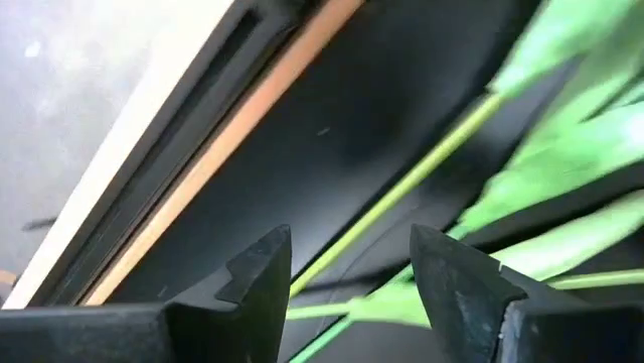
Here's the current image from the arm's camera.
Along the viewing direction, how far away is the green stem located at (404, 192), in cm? 13.0 centimetres, roughly.
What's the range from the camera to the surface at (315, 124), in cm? About 13.2 centimetres from the camera.
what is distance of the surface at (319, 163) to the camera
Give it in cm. Close to 13.7 centimetres.
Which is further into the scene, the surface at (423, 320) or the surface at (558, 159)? The surface at (423, 320) sits farther back.
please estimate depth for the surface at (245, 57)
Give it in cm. It's 12.0 centimetres away.
